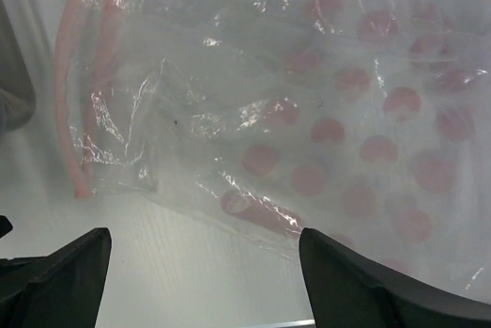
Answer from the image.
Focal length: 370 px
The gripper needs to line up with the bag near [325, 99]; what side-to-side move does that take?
9.2 centimetres to the right.
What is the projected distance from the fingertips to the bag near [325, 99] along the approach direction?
14.9 centimetres.
